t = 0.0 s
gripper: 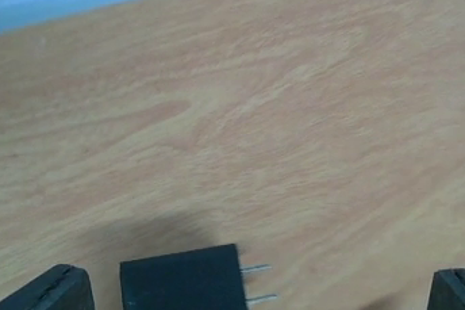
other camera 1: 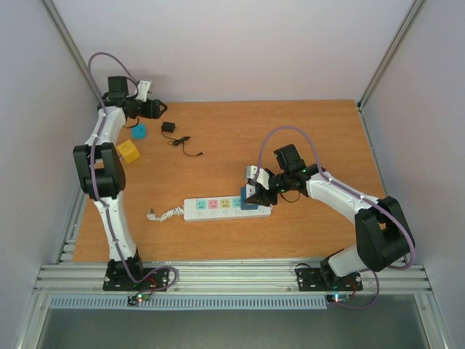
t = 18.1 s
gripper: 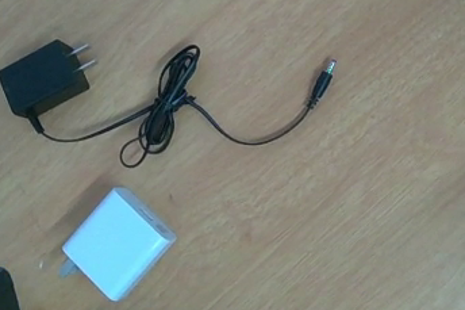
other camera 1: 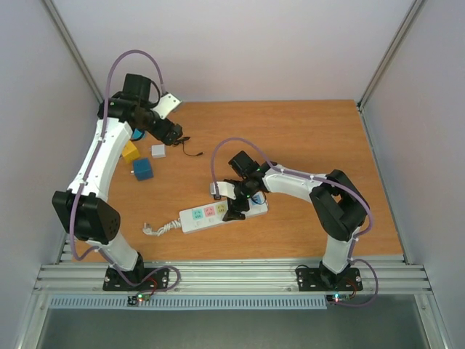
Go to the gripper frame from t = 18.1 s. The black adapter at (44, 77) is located 30.1 centimeters from the end effector's fingertips.
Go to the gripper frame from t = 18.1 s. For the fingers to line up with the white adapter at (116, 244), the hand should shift 9.1 centimeters to the left.
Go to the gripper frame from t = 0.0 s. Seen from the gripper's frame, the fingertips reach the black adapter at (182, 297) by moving 3.1 centimeters to the left, 8.6 centimeters down and 8.3 centimeters forward.
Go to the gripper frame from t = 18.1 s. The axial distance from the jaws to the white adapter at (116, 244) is 18.5 centimeters.
